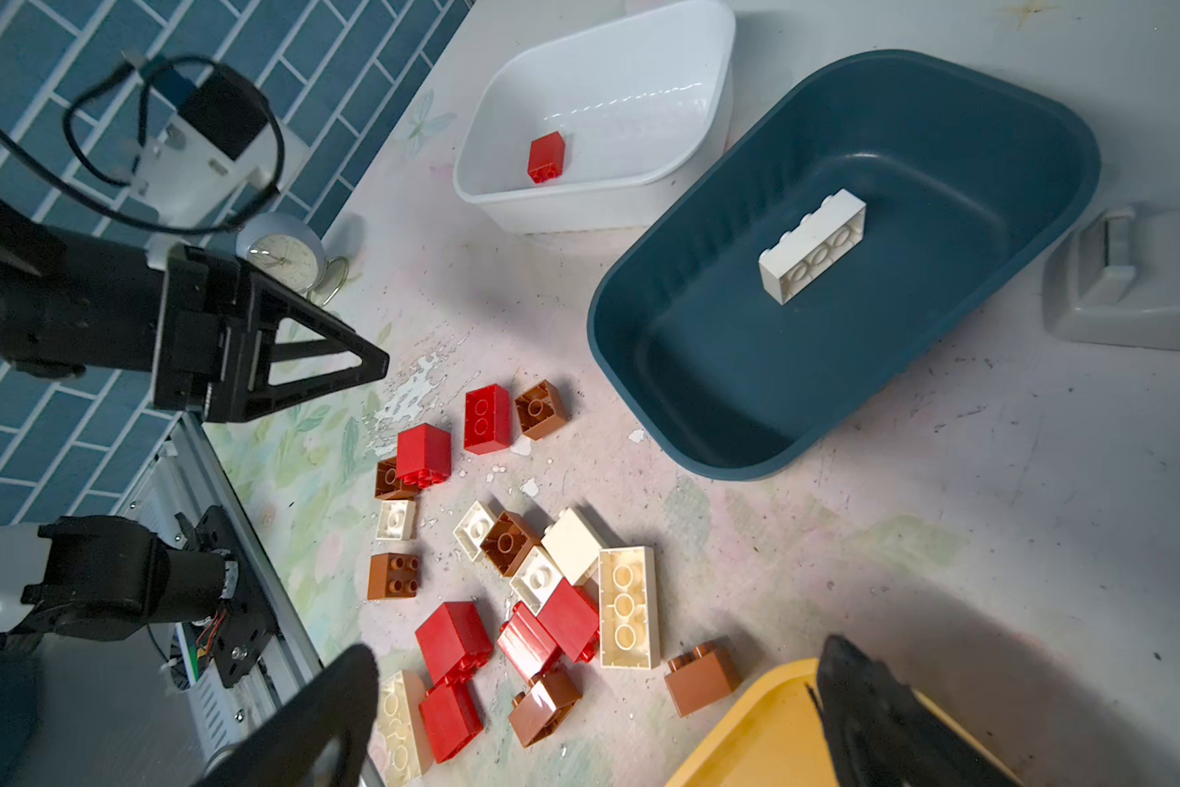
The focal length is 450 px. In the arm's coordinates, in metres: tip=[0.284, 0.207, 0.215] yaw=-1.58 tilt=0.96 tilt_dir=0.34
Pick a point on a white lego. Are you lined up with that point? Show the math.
White lego: pixel (810, 248)
Spot straight below the gripper: (733, 632)
Gap right in the picture ≈ 0.079 m
Gap up in the picture ≈ 0.202 m
Picture right, in the arm's axes = (cos(yaw), sin(yaw)) = (cos(-1.58), sin(-1.58)) = (-0.009, -1.000)
Picture up, in the arm's axes = (-sin(yaw), cos(yaw)) = (1.000, -0.009)
Move = gap right · picture right + gap up · picture up = 0.079 · (-0.009, -1.000) + 0.202 · (1.000, -0.009) = (0.201, -0.081) m
Target = tip + move = (0.284, 0.207) + (0.201, -0.081) = (0.485, 0.126) m
Distance to move = √(0.201² + (-0.081)²) = 0.217 m
Lined up (within 0.02 m)? 0.217 ≥ 0.02, so no
